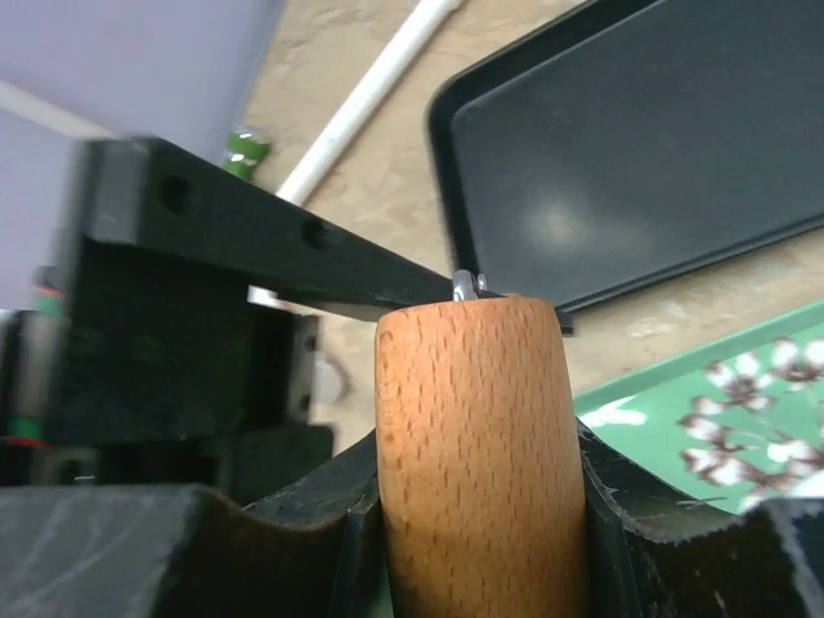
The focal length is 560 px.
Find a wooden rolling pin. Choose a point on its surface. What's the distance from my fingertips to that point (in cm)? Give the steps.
Where the fingertips would meet: at (487, 416), depth: about 14.8 cm
Wooden rolling pin: at (478, 440), depth: about 8.1 cm
Ahead = object depth - fingertip depth = 8.1 - 14.8 = -6.7 cm
Right of the fingertips: about 0.0 cm
Down from the fingertips: about -0.8 cm
Distance = sqrt(ahead^2 + right^2 + down^2) = sqrt((-6.7)^2 + 0.0^2 + (-0.8)^2) = 6.7 cm
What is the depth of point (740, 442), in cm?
34.4
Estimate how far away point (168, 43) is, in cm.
63.4
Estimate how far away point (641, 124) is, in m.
0.421
